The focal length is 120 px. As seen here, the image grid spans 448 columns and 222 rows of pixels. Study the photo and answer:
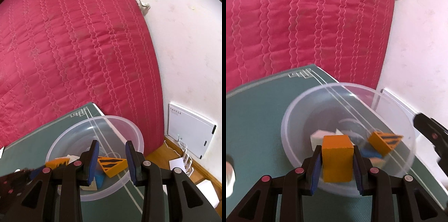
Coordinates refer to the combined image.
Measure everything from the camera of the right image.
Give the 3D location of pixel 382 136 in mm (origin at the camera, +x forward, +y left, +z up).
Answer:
(162, -68, -38)

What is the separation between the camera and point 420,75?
20.80 inches

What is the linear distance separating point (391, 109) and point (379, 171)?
18.6 cm

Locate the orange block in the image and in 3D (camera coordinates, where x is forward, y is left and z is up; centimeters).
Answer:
(337, 162), at (10.1, -0.1, -4.8)

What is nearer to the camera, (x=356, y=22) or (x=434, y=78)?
(x=356, y=22)

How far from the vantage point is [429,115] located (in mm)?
556

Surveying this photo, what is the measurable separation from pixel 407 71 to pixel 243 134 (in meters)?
0.81

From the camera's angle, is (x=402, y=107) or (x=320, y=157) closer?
(x=320, y=157)

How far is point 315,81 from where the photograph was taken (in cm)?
32.4

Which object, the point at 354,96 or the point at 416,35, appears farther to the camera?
the point at 416,35

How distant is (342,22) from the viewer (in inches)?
15.15

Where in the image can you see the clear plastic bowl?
[292,151]

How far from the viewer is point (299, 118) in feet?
0.63

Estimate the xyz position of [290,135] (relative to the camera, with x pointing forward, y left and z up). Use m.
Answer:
(0.151, 0.066, -0.034)

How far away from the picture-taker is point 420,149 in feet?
2.14

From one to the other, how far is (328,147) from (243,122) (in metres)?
0.21

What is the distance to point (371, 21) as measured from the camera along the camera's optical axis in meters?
0.43

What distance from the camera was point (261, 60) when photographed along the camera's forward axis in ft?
1.01

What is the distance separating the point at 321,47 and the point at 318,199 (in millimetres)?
479
